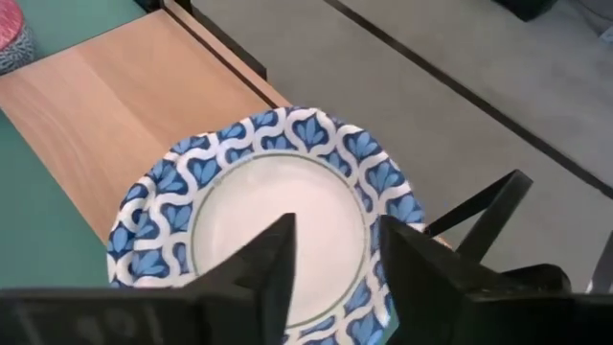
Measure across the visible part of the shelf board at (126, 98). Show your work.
Physical span ≈ 22.3 cm
Edge pixels: (45, 165), (197, 41)
Apparent span = sqrt((197 - 45)^2 + (165 - 41)^2) = 196 px
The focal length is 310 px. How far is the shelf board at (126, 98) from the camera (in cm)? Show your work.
Distance from the camera = focal length * physical span / apparent span = 310 * 22.3 / 196 = 35.3 cm
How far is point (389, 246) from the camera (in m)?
0.09
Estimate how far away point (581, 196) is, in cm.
145.8
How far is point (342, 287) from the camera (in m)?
0.22
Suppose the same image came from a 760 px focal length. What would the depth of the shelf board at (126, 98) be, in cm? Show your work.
Distance from the camera = focal length * physical span / apparent span = 760 * 22.3 / 196 = 86.5 cm
